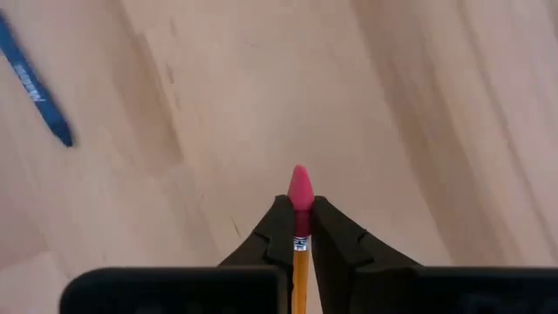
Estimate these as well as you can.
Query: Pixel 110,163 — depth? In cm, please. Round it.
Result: 15 cm
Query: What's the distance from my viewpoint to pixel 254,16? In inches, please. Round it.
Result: 6 in
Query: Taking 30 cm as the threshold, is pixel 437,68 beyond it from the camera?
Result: no
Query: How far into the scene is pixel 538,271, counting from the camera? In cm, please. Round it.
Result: 4 cm
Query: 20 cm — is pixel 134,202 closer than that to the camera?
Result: yes
